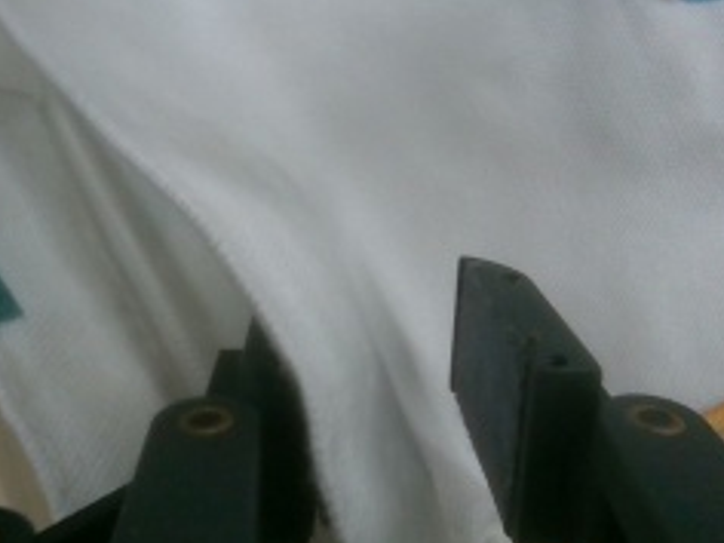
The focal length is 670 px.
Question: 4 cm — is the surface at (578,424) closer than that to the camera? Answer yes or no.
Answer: No.

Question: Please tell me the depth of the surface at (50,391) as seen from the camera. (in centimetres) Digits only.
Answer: 9.1

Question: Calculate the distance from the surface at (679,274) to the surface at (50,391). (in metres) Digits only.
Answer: 0.121

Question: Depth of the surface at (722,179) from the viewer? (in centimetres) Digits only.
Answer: 15.2

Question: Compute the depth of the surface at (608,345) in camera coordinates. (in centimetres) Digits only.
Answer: 13.3

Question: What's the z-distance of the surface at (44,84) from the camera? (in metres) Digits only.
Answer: 0.102

